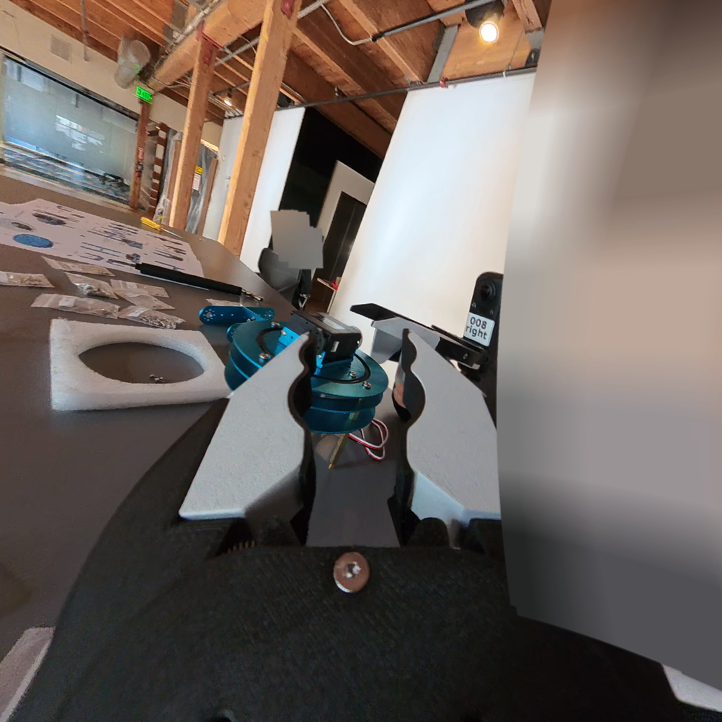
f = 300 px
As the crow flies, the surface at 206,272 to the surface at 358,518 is 60.5 centimetres.
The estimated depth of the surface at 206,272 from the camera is 62.7 centimetres.
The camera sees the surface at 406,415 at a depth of 35.3 centimetres.
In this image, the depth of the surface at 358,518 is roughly 20.2 centimetres.
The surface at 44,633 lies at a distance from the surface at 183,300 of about 41.0 centimetres.
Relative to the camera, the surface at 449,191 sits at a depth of 261.3 centimetres.
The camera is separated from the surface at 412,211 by 291.0 centimetres.
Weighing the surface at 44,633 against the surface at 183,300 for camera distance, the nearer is the surface at 44,633.
